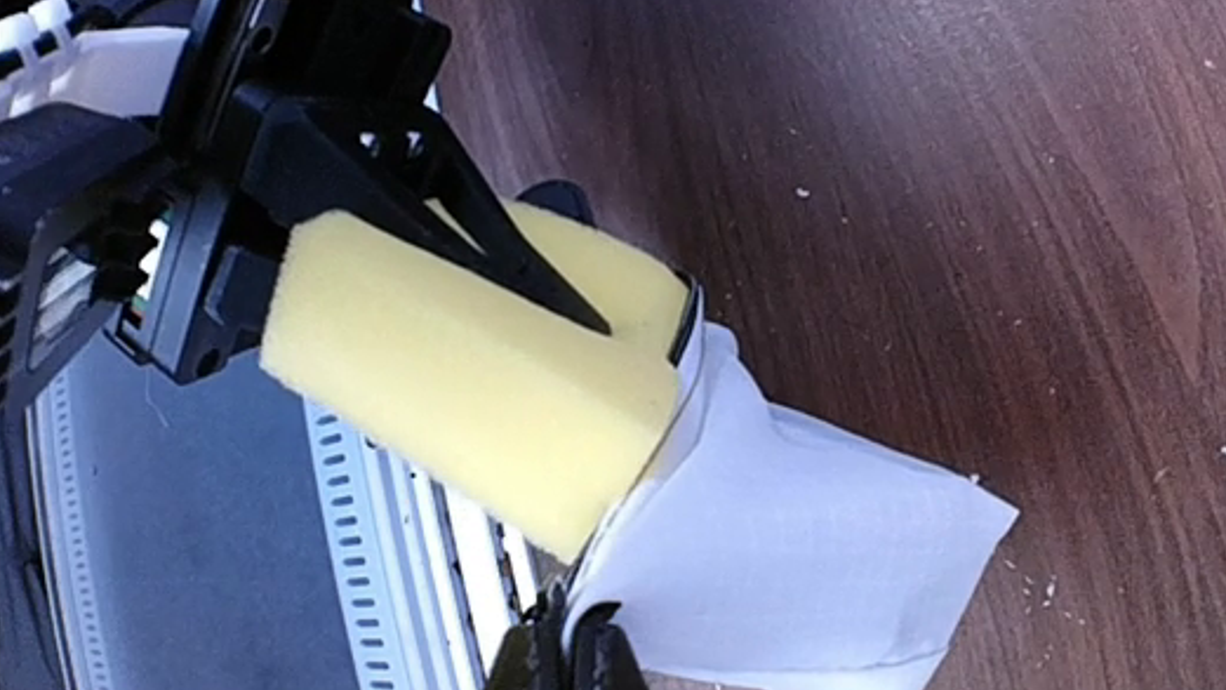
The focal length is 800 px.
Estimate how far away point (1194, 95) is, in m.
0.210
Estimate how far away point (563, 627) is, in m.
0.088
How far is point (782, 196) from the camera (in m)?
0.292
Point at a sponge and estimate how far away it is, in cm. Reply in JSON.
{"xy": [537, 413], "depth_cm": 12.4}
